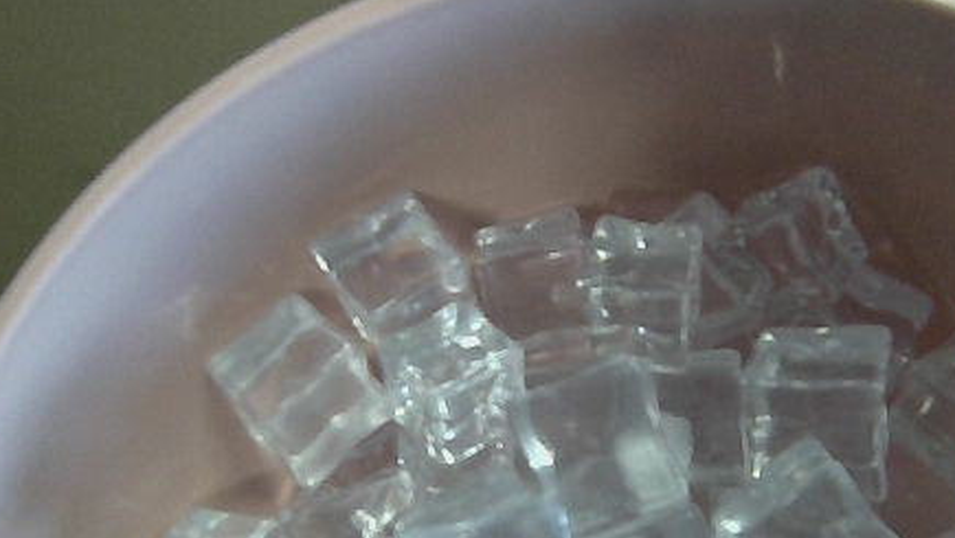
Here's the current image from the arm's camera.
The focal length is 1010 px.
<question>Planning a pinch grasp on the ice at 299,387: how wide is it?</question>
<answer>It's about 1.1in across.</answer>
<question>Depth reading at the ice at 299,387?</question>
<answer>Estimated at 7.0in.</answer>
